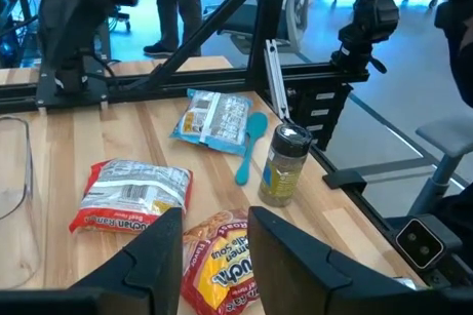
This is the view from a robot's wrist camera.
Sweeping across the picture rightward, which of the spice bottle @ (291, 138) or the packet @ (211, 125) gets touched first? the packet
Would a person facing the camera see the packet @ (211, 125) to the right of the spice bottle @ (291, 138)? yes
